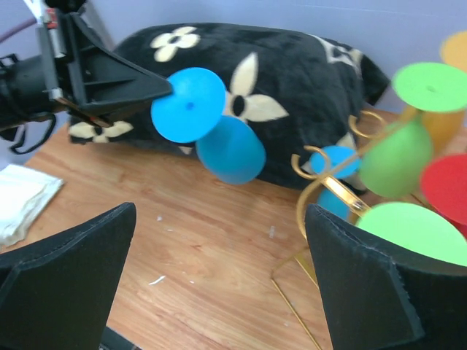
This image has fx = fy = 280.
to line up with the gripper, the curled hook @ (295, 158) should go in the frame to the left.
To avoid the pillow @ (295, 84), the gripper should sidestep left.
